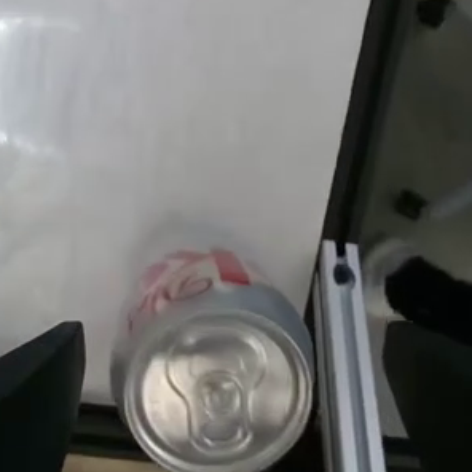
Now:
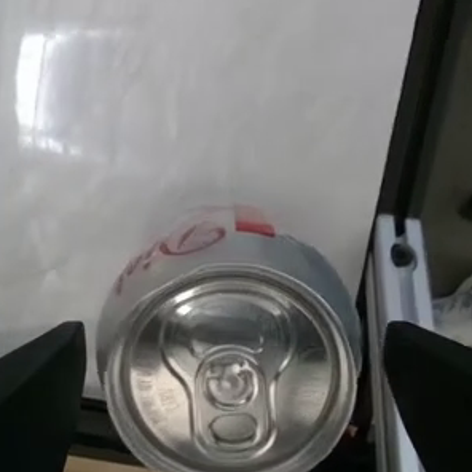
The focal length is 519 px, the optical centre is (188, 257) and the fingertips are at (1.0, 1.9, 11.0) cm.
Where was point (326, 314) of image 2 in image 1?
[289, 344]
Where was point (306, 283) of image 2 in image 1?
[275, 321]
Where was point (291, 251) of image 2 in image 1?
[261, 295]
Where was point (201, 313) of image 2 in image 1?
[196, 344]
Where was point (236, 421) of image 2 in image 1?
[222, 425]
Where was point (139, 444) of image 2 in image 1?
[146, 444]
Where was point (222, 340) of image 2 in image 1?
[213, 365]
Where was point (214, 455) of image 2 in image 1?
[205, 451]
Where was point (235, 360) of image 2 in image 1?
[223, 379]
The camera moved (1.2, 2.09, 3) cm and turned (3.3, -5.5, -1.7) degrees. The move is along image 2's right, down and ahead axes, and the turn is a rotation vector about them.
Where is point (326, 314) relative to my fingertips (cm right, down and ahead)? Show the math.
In image 1: (289, 344)
Lens distortion: small
Corrected for the turn = (289, 344) rotated by (-3.3, 5.5, 1.7) degrees = (340, 381)
Shift in y = 381 - 314 = 67 px
Pixels from centre = 381 - 257 = 124 px
Depth = (focal length × move down - pixels from centre × move ahead) / shift = (519 × 2.09 - 124 × 3) / 67 = (1084.71 - 372) / 67 = 712.71 / 67 = 10.6 cm
Right of the camera = (x - centre x) × depth / focal length = (326 - 188) × 10.6 / 519 = 2.8 cm
Down from the camera = (y - centre y) × depth / focal length = (314 - 257) × 10.6 / 519 = 1.2 cm
From the fingertips = (right, down, depth) - fingertips = (2.8, 1.2, 10.6) - (1.0, 1.9, 11.0) = (1.8, -0.7, -0.4) cm
Between the fingers? yes
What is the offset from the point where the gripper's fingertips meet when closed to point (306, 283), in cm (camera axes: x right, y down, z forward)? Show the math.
In image 1: (275, 321)
Lens distortion: small
Corrected for the turn = (275, 321) rotated by (-3.3, 5.5, 1.7) degrees = (326, 357)
Shift in y = 357 - 283 = 74 px
Pixels from centre = 357 - 257 = 100 px
Depth = (focal length × move down - pixels from centre × move ahead) / shift = (519 × 2.09 - 100 × 3) / 74 = (1084.71 - 300) / 74 = 784.71 / 74 = 10.6 cm
Right of the camera = (x - centre x) × depth / focal length = (306 - 188) × 10.6 / 519 = 2.4 cm
Down from the camera = (y - centre y) × depth / focal length = (283 - 257) × 10.6 / 519 = 0.5 cm
From the fingertips = (right, down, depth) - fingertips = (2.4, 0.5, 10.6) - (1.0, 1.9, 11.0) = (1.4, -1.4, -0.4) cm
Between the fingers? maybe
